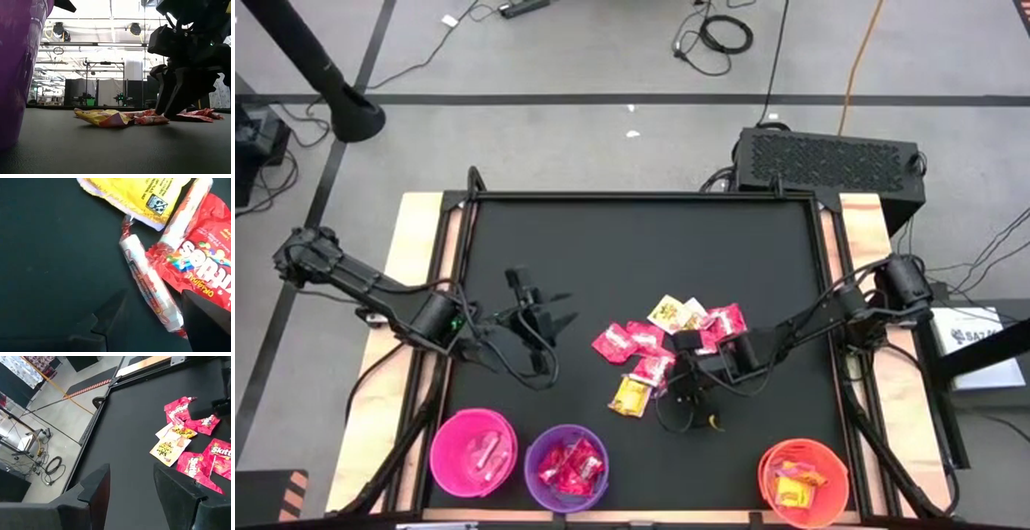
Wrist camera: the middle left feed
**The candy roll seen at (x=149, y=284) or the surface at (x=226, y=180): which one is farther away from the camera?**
the surface at (x=226, y=180)

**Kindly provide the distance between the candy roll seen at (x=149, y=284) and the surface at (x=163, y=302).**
13mm

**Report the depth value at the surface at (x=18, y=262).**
125mm

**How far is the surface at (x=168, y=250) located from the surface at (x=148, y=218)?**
26mm

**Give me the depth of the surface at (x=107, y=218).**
128mm

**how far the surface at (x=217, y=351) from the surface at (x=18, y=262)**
119mm

